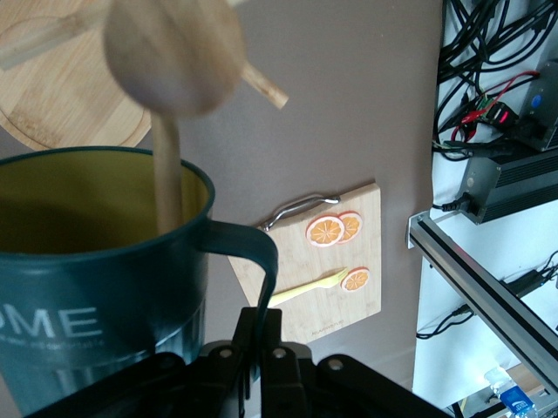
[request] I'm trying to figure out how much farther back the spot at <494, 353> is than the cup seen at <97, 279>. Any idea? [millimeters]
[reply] Around 1110 mm
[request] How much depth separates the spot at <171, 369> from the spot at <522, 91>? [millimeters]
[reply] Around 389 mm
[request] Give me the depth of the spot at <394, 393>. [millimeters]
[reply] Around 96 mm
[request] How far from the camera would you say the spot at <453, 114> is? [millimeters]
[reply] Around 486 mm
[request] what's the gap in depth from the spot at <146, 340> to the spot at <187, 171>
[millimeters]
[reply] Around 28 mm
